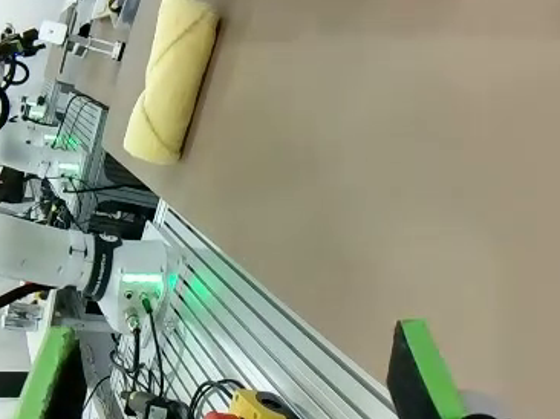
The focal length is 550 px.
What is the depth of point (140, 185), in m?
2.154
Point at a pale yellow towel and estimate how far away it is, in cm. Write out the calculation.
Location: (170, 72)
Endpoints: (146, 71), (201, 85)
Size in the image = sqrt((201 - 146)^2 + (85 - 71)^2) = 57 px
True size: about 7.3 cm
Distance = focal length * true size / size in the image = 550 * 7.3 / 57 = 70.4 cm
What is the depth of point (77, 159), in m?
2.167
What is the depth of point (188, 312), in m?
0.963
